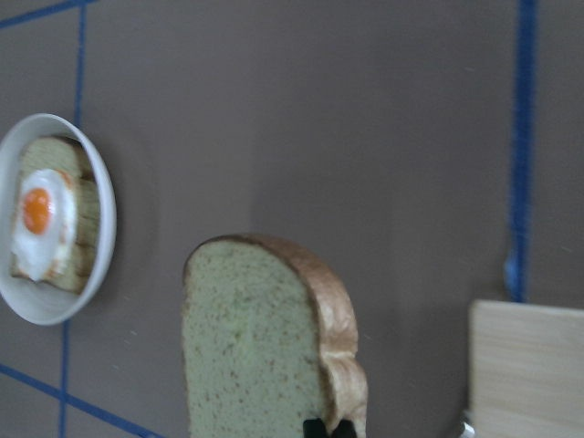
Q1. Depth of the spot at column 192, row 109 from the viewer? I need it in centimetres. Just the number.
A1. 35.2

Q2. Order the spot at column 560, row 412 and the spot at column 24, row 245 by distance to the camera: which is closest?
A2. spot at column 560, row 412

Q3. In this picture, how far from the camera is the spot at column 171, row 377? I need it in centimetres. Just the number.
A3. 35.7

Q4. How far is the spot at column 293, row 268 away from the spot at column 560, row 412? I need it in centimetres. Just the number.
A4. 16.3

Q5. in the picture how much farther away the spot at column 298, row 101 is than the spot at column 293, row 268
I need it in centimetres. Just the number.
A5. 14.9

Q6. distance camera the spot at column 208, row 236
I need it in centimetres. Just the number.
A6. 34.1

